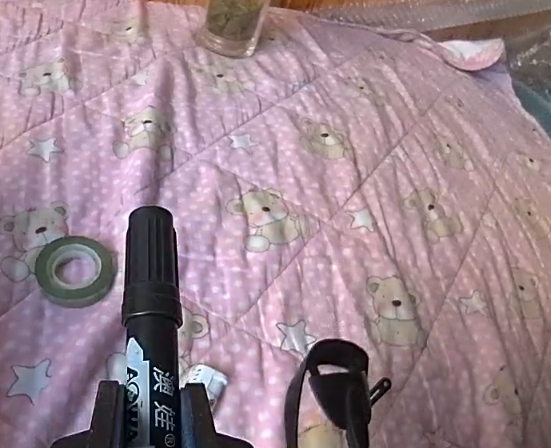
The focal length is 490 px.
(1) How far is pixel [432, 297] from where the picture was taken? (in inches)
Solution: 15.1in
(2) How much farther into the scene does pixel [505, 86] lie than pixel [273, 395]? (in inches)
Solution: 19.6in
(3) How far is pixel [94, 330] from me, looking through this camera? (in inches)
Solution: 10.3in
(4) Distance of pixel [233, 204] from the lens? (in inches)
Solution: 14.6in
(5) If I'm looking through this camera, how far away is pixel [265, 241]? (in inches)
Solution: 13.9in
